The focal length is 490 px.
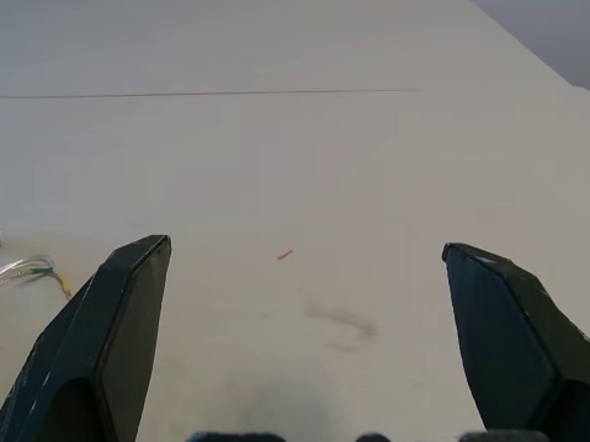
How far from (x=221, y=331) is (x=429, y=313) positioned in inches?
3.48

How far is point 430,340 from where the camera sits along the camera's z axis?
197 millimetres

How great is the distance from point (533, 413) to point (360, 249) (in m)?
0.16

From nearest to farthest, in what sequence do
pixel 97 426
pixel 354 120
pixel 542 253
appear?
pixel 97 426, pixel 542 253, pixel 354 120

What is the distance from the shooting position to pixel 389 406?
175 mm

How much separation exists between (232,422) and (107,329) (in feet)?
0.35

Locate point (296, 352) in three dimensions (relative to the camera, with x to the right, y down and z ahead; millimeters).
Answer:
(0, 53, 194)

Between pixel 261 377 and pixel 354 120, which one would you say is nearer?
pixel 261 377

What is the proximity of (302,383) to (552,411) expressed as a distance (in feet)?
0.37

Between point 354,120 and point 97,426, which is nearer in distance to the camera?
point 97,426

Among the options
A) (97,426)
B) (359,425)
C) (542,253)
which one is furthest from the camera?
(542,253)

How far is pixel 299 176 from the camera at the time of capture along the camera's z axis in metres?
0.29

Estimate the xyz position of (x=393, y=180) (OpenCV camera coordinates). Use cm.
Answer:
(5.7, -2.4, 28.7)

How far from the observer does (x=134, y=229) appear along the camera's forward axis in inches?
9.85

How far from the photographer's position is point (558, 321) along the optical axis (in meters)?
0.09

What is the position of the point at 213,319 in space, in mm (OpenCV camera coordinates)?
(-35, 42, 208)

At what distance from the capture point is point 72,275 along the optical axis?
0.22 metres

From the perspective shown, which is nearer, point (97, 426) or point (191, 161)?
point (97, 426)

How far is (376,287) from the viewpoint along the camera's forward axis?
220 millimetres

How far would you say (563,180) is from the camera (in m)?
0.28

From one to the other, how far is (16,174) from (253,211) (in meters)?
0.15

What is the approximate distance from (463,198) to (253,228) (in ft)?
0.39

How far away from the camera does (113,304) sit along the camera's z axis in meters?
0.09
